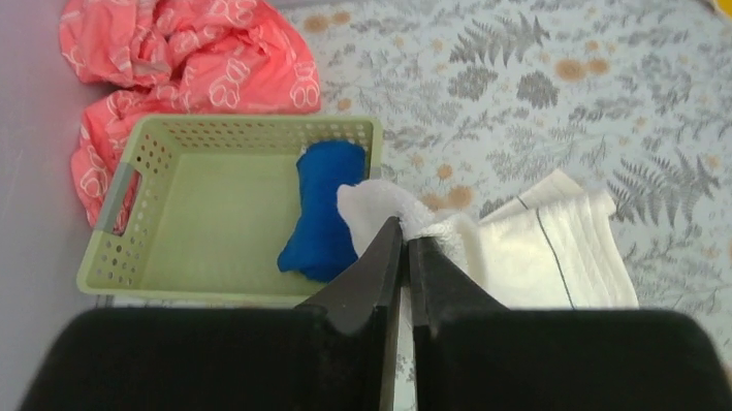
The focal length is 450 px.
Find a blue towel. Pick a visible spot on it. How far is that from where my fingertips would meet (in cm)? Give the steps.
Where the fingertips would meet: pixel (406, 226), depth ≈ 14.9 cm
Blue towel: pixel (319, 255), depth ≈ 45.8 cm
Forward = object depth - fingertip depth = 45.8 - 14.9 = 30.9 cm
Right of the fingertips ≈ -9.5 cm
Down from the fingertips ≈ 7.2 cm
Straight-line distance = √(forward² + right² + down²) = √(30.9² + (-9.5)² + 7.2²) = 33.1 cm
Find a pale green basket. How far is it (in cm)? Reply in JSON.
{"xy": [200, 243], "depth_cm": 53.3}
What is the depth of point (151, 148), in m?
0.529
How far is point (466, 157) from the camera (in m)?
0.571
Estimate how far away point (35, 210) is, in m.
0.480
